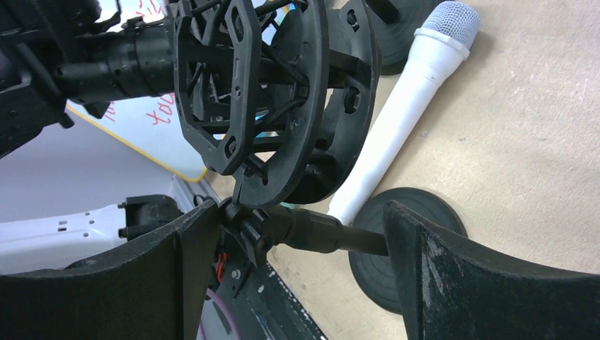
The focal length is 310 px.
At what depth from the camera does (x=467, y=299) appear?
7.4 cm

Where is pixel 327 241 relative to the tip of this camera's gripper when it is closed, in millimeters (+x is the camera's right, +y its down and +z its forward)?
(14, 24, 35)

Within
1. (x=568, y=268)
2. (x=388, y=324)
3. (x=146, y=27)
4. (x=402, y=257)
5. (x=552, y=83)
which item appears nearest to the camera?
(x=402, y=257)

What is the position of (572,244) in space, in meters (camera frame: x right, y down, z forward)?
(0.172, 0.044, 0.196)

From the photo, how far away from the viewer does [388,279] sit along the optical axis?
0.889 feet

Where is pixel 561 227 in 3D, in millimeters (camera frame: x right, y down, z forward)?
(170, 34, 202)

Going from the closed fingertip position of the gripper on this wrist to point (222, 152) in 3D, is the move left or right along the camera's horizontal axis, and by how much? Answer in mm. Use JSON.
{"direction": "left", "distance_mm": 30}

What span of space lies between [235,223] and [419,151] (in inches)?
8.13

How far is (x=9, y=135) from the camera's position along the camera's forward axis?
9.64 inches

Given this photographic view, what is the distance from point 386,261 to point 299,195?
0.601ft

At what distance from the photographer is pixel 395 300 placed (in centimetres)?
26.2

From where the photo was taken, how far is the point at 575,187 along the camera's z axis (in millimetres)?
201

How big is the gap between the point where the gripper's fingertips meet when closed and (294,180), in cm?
4.8

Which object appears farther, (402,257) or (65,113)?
(65,113)

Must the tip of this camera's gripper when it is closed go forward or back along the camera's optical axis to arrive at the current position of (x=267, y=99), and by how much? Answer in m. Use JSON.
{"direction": "back", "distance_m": 0.040}

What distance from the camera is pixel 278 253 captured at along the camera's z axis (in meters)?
0.41

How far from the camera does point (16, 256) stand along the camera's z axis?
1.116ft

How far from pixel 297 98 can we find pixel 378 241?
0.16m

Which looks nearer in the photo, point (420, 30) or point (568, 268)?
point (568, 268)

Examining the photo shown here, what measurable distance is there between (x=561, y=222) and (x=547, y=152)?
0.161 ft

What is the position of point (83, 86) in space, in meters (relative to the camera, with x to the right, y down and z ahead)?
(-0.179, -0.072, 0.245)

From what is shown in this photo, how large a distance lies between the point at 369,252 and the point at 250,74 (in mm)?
168

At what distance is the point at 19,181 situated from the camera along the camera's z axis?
56.2 centimetres

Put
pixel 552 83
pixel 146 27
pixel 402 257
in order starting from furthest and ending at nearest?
pixel 146 27
pixel 552 83
pixel 402 257

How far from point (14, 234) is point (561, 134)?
53.5 cm

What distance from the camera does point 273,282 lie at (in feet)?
1.30

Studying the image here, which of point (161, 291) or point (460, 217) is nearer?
point (161, 291)
